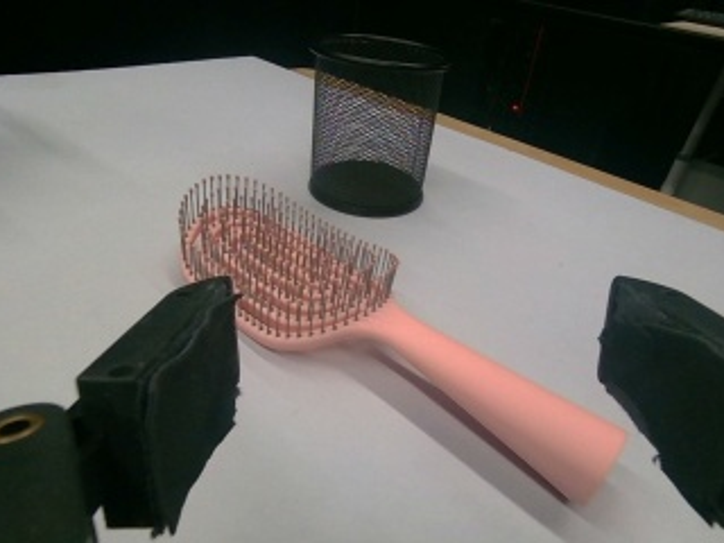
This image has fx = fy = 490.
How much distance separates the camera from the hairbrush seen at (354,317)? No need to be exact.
21 centimeters.
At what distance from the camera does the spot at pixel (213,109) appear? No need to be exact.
48 centimeters.
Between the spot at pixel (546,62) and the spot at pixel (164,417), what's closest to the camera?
The spot at pixel (164,417).
